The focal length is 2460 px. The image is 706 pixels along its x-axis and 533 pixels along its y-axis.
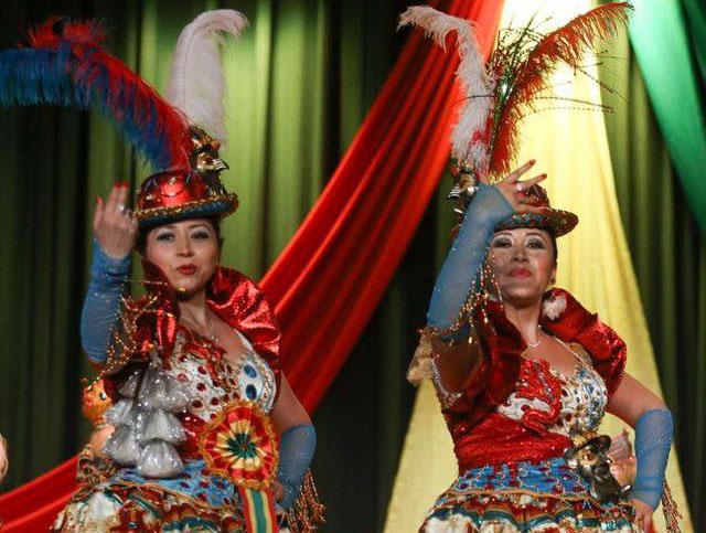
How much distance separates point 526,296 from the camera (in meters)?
6.14

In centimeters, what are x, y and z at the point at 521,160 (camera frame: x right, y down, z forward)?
(56, -35, 825)

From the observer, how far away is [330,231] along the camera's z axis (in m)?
8.09

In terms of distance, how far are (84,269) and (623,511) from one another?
11.4 ft

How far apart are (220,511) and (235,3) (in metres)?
3.65

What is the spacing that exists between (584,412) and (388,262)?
2228 mm

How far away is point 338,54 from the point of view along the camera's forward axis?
861cm

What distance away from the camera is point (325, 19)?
28.0 ft

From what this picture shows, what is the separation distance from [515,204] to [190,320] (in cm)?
100

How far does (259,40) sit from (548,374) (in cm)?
294

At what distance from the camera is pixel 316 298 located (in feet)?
26.3

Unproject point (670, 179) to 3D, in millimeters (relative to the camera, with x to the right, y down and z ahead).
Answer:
(1056, -290, 8203)

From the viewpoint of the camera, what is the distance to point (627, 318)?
8.15 metres

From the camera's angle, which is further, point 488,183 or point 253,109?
point 253,109

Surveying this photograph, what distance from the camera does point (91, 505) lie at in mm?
5278

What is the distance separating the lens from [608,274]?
8169 millimetres

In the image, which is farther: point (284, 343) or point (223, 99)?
point (284, 343)

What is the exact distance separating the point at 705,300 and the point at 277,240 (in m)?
1.48

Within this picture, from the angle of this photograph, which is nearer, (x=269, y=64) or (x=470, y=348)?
(x=470, y=348)

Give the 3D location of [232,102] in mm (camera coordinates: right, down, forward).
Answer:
(-424, -576, 8635)

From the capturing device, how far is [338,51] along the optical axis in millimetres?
8608
